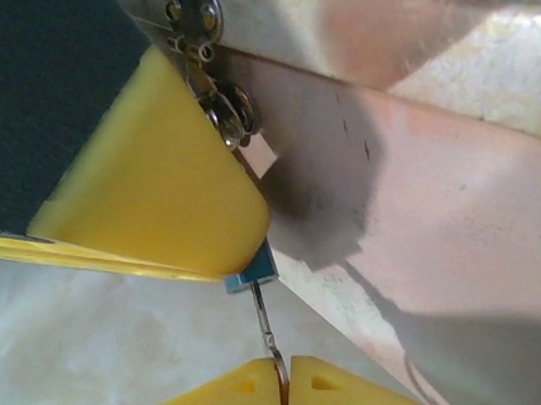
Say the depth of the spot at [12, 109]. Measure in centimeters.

The spot at [12, 109] sits about 7.2 cm away.

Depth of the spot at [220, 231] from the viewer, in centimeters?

8.9 cm.

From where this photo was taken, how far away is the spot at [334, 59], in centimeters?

Around 7.5 cm.

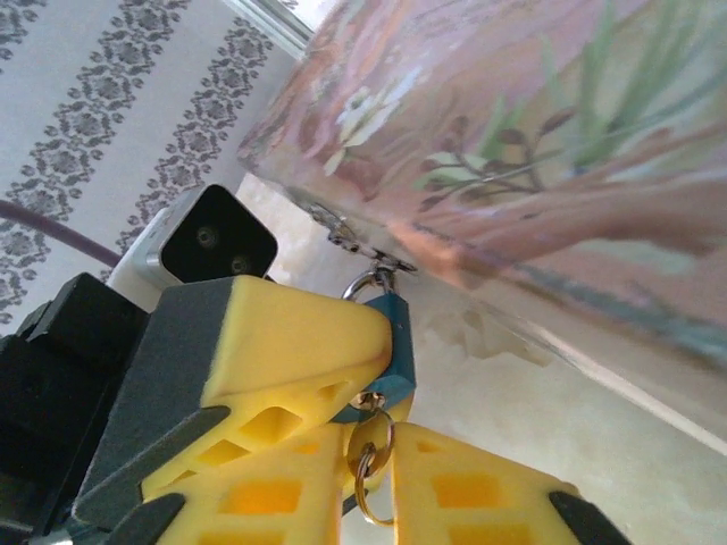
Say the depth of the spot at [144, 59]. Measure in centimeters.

The spot at [144, 59] sits about 63.5 cm away.

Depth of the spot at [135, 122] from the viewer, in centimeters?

63.0 cm.

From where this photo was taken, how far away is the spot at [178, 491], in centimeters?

Around 6.5 cm.

